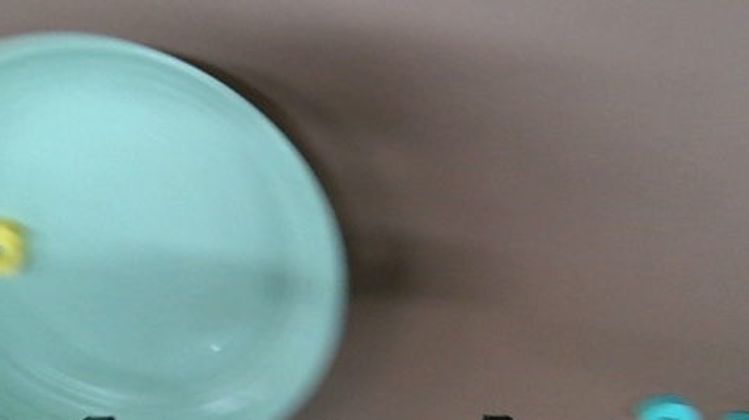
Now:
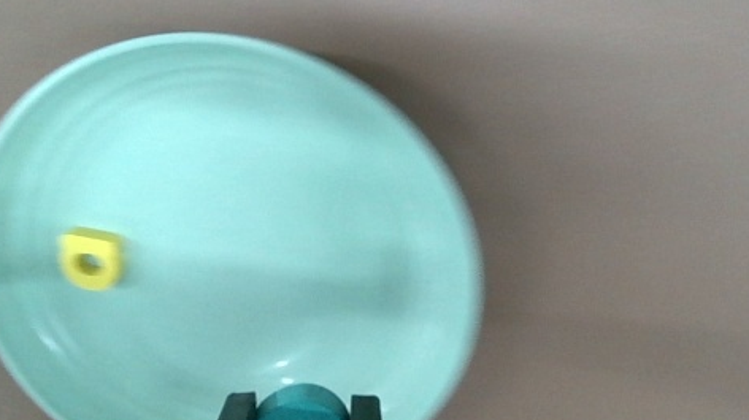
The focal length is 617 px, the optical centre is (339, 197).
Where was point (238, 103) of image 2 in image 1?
[133, 103]
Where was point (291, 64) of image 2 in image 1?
[176, 70]
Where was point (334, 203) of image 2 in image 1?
[224, 200]
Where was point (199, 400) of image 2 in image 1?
[98, 381]
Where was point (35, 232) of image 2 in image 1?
out of view
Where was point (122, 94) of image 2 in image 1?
[22, 89]
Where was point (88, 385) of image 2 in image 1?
out of view
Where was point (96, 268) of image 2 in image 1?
out of view
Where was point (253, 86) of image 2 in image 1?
[146, 88]
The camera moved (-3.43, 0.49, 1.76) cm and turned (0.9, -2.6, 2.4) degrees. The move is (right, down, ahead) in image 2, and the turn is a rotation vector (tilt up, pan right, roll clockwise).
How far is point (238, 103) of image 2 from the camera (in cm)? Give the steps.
Same point in image 1: (133, 103)
Lens distortion: small
With the camera's turn undone = (133, 103) rotated by (-0.9, 2.6, -2.4) degrees = (161, 122)
Parallax in x = 161 − 238 = -77 px
Pixels from centre = 161 − 339 = -178 px
Depth = (focal length × move right − pixels from centre × move ahead) ÷ parallax = (617 × (-3.43) − (-178) × 1.76) ÷ (-77) = (-2116.31 − (-313.28)) ÷ (-77) = -1803.03 ÷ (-77) = 23.4 cm
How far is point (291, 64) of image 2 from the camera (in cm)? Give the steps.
Same point in image 1: (176, 70)
Lens distortion: small
With the camera's turn undone = (176, 70) rotated by (-0.9, 2.6, -2.4) degrees = (201, 88)
Parallax in x = 201 − 291 = -90 px
Pixels from centre = 201 − 339 = -138 px
Depth = (focal length × move right − pixels from centre × move ahead) ÷ parallax = (617 × (-3.43) − (-138) × 1.76) ÷ (-90) = (-2116.31 − (-242.88)) ÷ (-90) = -1873.43 ÷ (-90) = 20.8 cm
